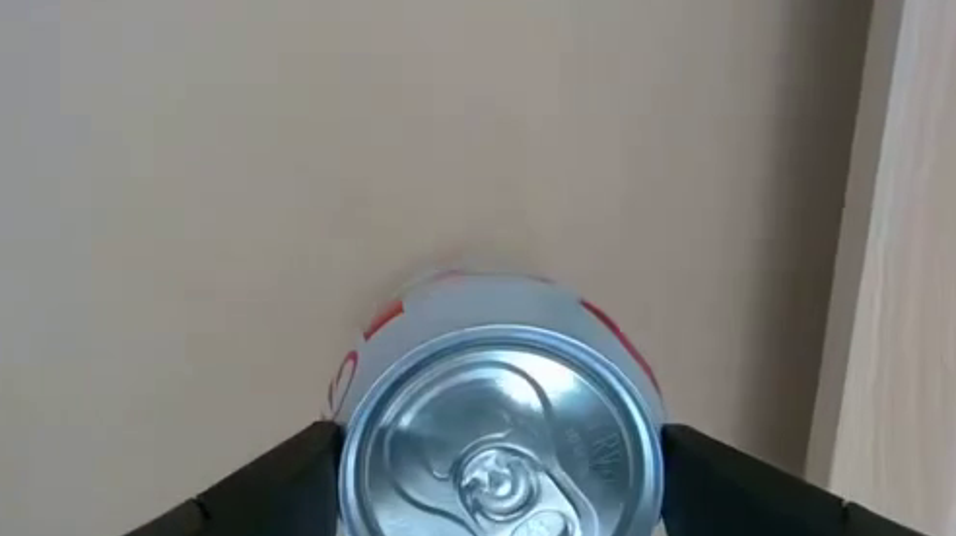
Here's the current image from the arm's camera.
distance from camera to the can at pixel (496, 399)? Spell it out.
four inches

